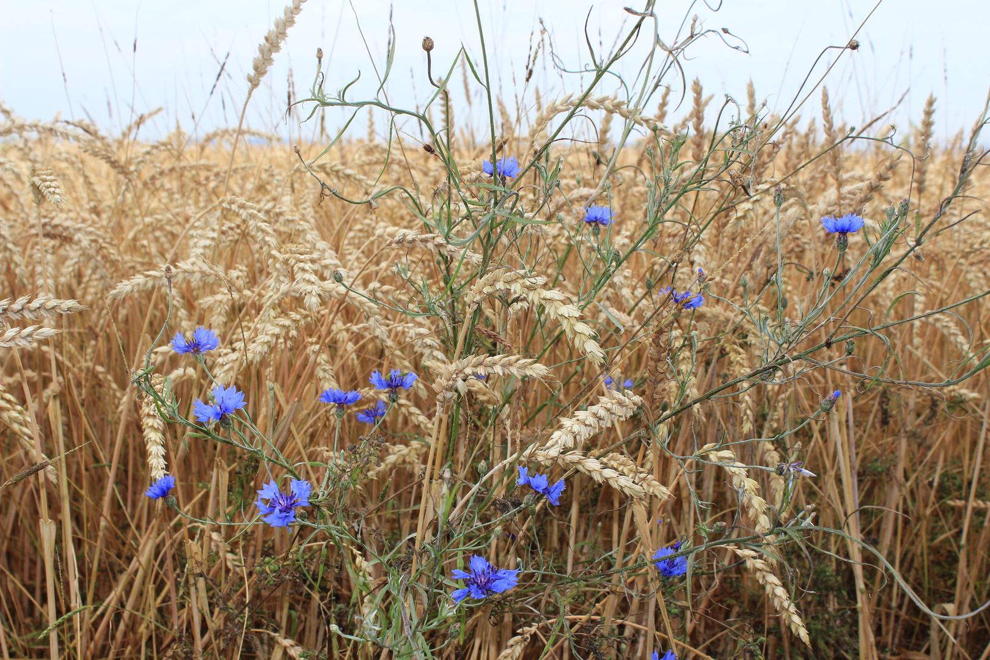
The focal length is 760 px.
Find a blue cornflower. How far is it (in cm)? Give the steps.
Position in the image: (483, 579)
Edges: (454, 579), (518, 573)
Apparent span = √((518 - 454)² + (579 - 573)²) = 64 px
Actual span ≈ 3.8 cm
Distance from the camera = focal length · actual span / apparent span = 760 · 3.8 / 64 = 45.1 cm
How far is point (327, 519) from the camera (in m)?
0.453
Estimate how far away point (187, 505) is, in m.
0.639
